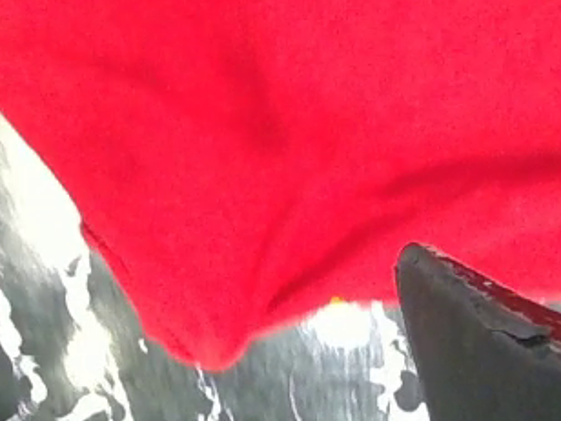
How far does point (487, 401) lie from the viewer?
0.11 m

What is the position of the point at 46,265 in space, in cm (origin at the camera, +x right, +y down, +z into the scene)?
(-9.6, 2.2, 28.5)

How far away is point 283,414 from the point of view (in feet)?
1.04

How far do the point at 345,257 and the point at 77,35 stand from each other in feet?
0.43

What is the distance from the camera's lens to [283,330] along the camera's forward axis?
11.98 inches

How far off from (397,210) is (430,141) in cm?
3.0

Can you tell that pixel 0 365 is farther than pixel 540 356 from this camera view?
Yes

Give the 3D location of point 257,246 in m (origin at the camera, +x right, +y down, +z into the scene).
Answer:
(-0.009, 0.013, 0.269)

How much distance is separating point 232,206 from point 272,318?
1.91 inches

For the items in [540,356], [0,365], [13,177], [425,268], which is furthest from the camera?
[0,365]

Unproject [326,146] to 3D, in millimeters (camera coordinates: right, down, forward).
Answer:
(17, -25, 279)

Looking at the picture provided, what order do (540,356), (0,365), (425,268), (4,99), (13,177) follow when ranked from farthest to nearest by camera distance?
(0,365) → (13,177) → (4,99) → (425,268) → (540,356)

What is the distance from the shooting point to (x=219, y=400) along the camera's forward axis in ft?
1.02

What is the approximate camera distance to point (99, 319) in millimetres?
294

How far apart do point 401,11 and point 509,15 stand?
0.04 meters

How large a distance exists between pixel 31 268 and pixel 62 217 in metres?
0.03

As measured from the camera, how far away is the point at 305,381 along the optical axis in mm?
312

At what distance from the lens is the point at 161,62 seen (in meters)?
0.26

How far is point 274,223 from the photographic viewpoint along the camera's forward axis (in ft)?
0.89

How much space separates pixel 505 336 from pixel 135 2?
7.85 inches

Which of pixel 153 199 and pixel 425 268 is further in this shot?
pixel 153 199

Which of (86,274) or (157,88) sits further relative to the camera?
(86,274)

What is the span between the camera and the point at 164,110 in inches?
10.27
